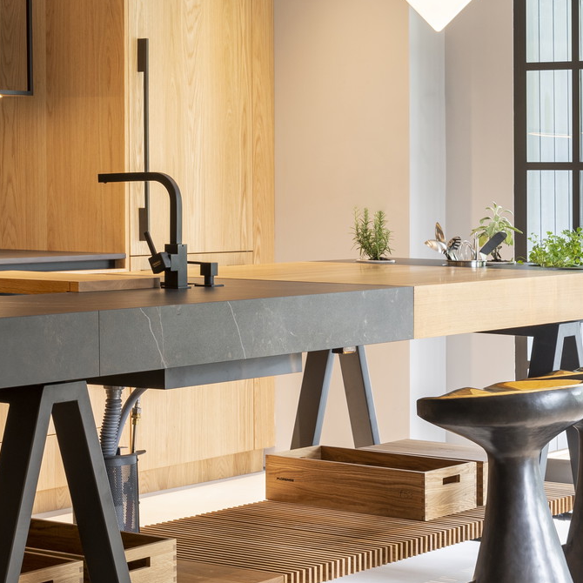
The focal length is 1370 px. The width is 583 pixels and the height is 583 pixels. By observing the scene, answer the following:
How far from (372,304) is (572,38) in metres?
2.73

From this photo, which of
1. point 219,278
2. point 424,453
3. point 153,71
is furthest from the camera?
point 153,71

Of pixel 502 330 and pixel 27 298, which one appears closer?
pixel 27 298

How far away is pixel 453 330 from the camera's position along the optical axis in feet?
10.6

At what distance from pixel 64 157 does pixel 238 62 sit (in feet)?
2.85

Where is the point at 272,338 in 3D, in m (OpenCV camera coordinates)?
(-0.04, 0.09, 2.68)

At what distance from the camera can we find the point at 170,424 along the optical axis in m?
5.28

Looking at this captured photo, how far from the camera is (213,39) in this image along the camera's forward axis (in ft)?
18.1

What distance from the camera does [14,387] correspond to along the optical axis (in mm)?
2354

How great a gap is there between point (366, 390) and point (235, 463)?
149 cm

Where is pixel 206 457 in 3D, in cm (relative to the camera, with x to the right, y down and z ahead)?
(-34, 66, 545)

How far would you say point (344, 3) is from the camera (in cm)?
562

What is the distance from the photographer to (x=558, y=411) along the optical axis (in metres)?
3.07

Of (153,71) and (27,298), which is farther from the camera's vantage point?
(153,71)

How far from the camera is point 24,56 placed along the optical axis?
533 cm

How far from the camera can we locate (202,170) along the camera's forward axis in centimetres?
545

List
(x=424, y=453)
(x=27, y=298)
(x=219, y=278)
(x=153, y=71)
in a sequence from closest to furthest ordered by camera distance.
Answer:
(x=27, y=298), (x=219, y=278), (x=424, y=453), (x=153, y=71)

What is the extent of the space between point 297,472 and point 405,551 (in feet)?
1.87

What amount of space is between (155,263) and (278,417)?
2968 millimetres

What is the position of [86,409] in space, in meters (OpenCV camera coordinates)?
(-0.38, 0.22, 2.54)

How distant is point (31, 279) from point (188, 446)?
256cm

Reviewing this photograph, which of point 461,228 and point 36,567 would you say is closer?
point 36,567

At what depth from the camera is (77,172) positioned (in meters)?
5.21
